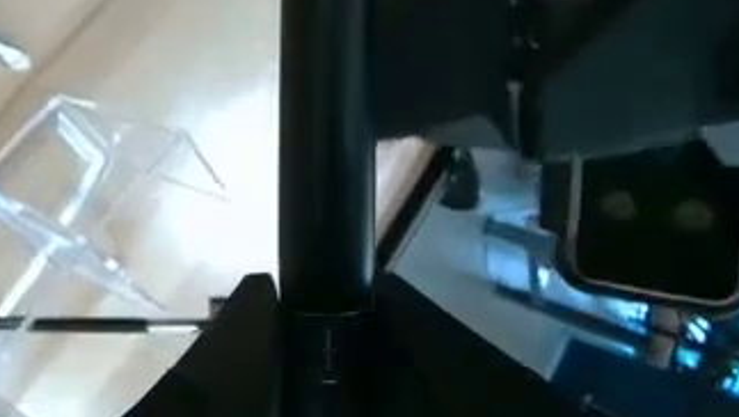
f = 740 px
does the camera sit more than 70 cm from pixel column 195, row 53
nope

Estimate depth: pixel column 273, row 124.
The estimated depth of pixel column 273, row 124 from the camera is 46.4 cm.

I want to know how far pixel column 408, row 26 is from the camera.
Pixel column 408, row 26 lies at roughly 14.3 cm from the camera.

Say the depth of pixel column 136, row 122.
Relative to the camera, pixel column 136, row 122 sits at a depth of 36.0 cm.

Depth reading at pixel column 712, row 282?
Relative to the camera, pixel column 712, row 282 sits at a depth of 19.6 cm.

